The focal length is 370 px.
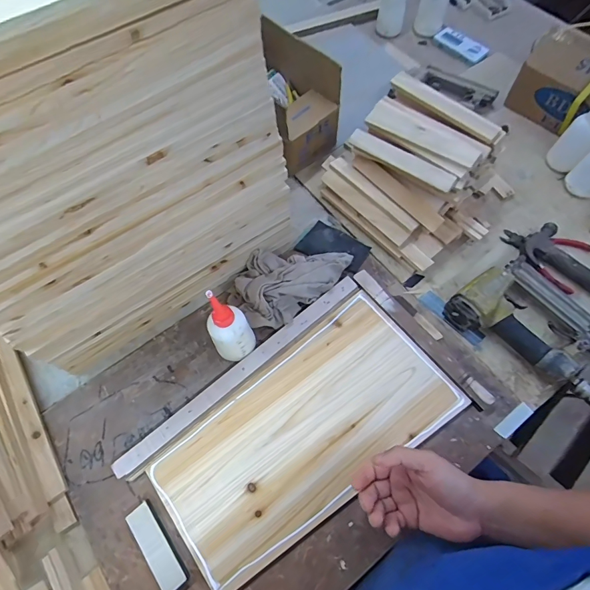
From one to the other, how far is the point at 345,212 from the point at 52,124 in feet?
1.58

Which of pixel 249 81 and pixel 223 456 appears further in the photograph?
pixel 223 456

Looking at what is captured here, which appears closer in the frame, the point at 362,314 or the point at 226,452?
the point at 226,452

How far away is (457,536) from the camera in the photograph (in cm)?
37.7

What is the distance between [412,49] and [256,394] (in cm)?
89.6

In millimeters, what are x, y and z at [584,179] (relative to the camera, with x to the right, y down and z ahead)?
(549, -216, 718)

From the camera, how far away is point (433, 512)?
1.324ft

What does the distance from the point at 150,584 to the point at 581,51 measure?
1092 millimetres

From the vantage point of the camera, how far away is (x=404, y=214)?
0.64 meters

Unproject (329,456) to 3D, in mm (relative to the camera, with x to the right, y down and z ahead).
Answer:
(48, 229, 509)

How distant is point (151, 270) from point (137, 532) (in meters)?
0.35

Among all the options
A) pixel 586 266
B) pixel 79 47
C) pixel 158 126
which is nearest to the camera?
pixel 79 47

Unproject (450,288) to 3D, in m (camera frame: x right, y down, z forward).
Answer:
(0.267, -0.008, 0.640)

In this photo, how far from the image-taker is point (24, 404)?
0.55 m

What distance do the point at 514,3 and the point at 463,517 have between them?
3.619 ft

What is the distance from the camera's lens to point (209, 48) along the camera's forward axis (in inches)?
15.42

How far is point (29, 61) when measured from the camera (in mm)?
292

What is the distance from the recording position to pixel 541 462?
1083 millimetres

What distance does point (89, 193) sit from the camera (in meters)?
0.41

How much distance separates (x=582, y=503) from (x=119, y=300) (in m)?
0.61

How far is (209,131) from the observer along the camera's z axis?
452 millimetres

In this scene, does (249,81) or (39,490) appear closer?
(249,81)

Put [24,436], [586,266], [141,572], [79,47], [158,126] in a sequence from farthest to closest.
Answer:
[586,266] > [24,436] > [141,572] > [158,126] > [79,47]
